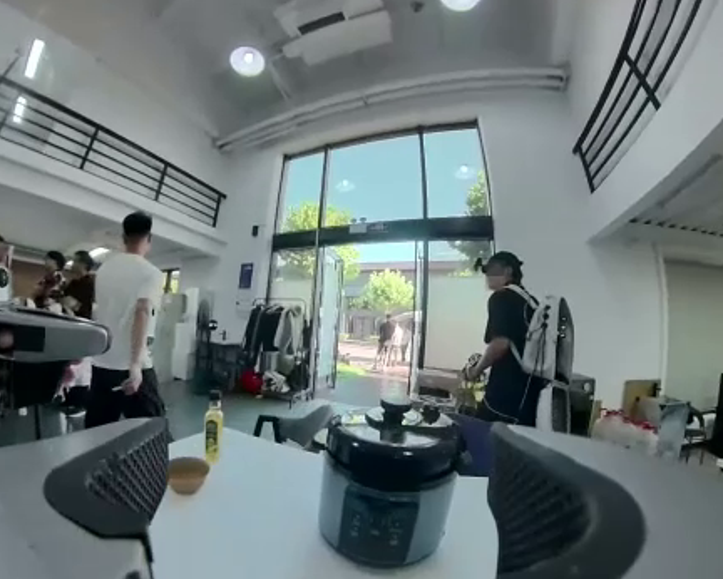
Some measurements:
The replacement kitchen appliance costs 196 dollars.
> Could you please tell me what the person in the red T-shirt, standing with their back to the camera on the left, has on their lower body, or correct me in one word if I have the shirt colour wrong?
White
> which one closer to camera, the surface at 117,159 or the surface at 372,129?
The surface at 117,159.
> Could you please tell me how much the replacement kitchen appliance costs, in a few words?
196 dollars
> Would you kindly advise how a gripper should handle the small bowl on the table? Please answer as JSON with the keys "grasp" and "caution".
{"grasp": "pinch the rim gently from above", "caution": "keep it level in case there is something inside"}
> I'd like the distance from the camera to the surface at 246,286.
449 centimeters.
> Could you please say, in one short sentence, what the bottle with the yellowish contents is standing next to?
The bottle is standing on the table next to a small brown bowl.
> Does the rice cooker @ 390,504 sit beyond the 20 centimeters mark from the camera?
Yes.
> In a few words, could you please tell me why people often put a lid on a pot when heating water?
To heat it faster
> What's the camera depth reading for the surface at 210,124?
454 centimeters.
